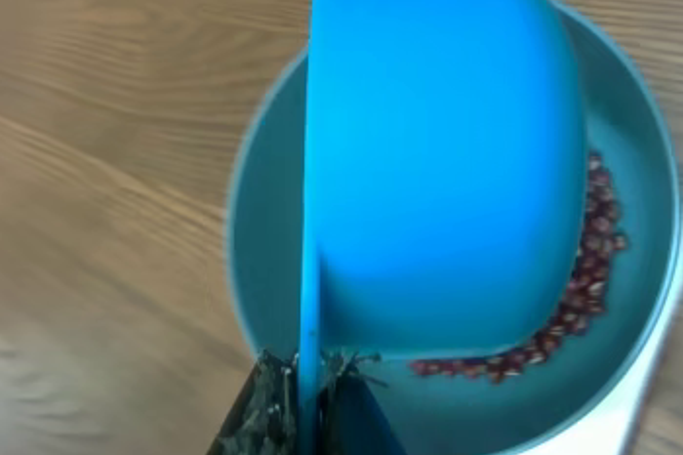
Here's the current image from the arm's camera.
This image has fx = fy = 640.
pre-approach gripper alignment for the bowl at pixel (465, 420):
50 mm to the right and 106 mm down
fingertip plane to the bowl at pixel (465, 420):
95 mm
